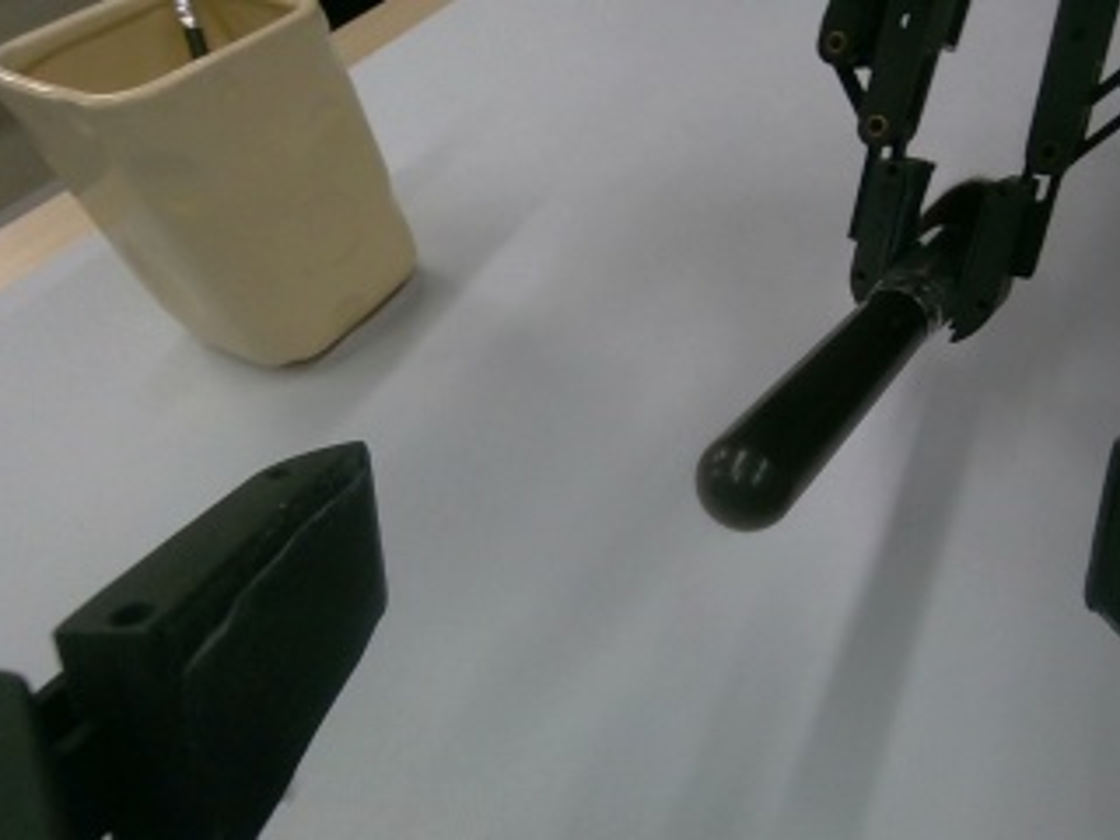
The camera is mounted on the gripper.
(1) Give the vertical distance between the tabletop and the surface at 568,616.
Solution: 0.0 cm
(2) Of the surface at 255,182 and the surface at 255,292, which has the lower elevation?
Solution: the surface at 255,292
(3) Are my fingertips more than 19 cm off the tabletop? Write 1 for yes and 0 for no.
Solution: 0
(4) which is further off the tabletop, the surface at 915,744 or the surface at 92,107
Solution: the surface at 92,107
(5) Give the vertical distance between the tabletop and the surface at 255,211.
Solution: 6.7 cm
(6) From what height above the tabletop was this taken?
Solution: 19.4 cm
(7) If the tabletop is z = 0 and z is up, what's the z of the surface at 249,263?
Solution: 5.2 cm
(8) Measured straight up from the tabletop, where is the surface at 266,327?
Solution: 2.6 cm
